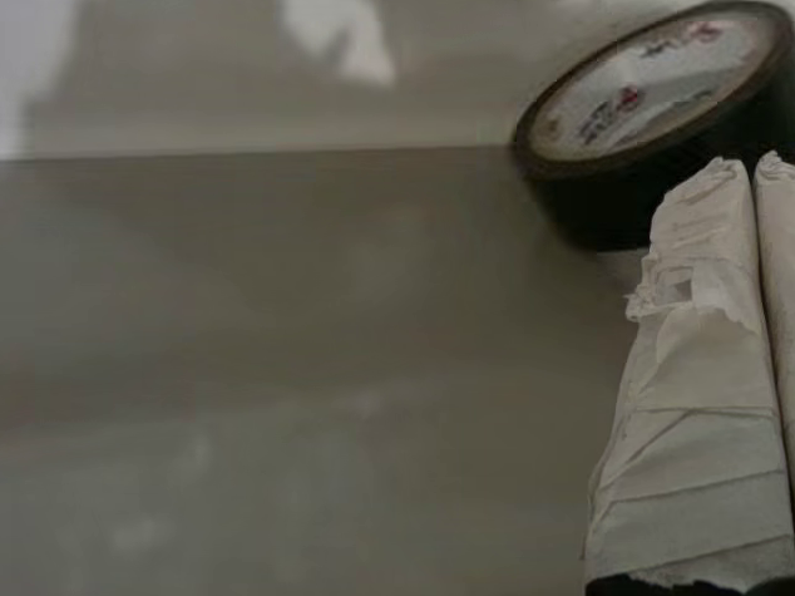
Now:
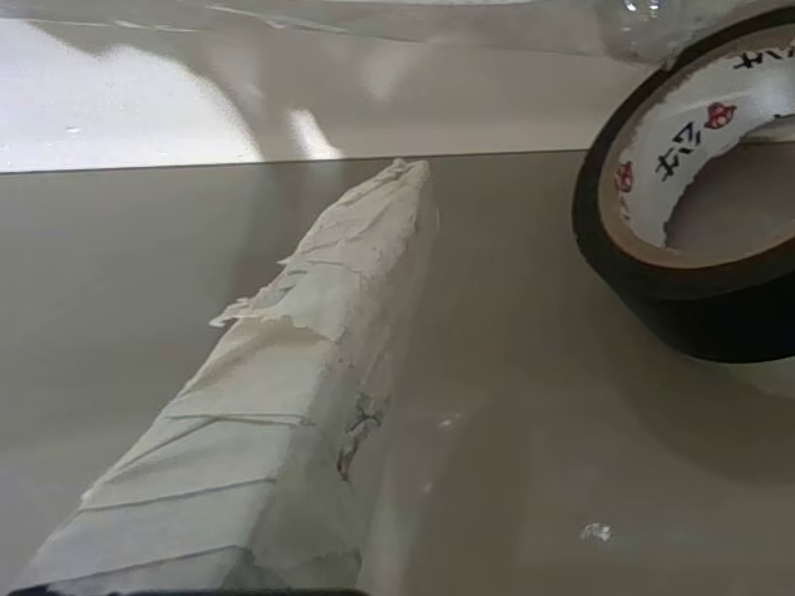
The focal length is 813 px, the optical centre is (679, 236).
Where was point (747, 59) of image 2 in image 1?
[650, 50]
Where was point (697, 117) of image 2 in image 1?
[613, 97]
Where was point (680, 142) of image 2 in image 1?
[596, 118]
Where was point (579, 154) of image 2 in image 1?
[502, 147]
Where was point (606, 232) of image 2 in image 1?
[531, 158]
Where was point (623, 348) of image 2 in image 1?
[542, 274]
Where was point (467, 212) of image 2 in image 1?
[396, 185]
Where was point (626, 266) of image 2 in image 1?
[549, 175]
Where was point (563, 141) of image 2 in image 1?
[488, 134]
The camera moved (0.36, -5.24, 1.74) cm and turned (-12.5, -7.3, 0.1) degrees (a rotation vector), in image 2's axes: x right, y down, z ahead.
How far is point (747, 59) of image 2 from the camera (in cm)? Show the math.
Same point in image 1: (650, 50)
Lens distortion: small
With the camera's turn undone = (650, 50) rotated by (12.5, 7.3, -0.1) degrees = (756, -151)
Shift in y = -151 - 59 = -210 px
Pixels from centre = -151 - 236 = -387 px
Depth = (focal length × move down - pixels from centre × move ahead) / shift = (813 × (-5.24) - (-387) × 1.74) / (-210) = (-4260.12 - (-673.38)) / (-210) = -3586.74 / (-210) = 17.1 cm
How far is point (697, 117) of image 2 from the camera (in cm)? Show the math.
Same point in image 1: (613, 97)
Lens distortion: small
With the camera's turn undone = (613, 97) rotated by (12.5, 7.3, -0.1) degrees = (716, -95)
Shift in y = -95 - 117 = -212 px
Pixels from centre = -95 - 236 = -331 px
Depth = (focal length × move down - pixels from centre × move ahead) / shift = (813 × (-5.24) - (-331) × 1.74) / (-212) = (-4260.12 - (-575.94)) / (-212) = -3684.18 / (-212) = 17.4 cm
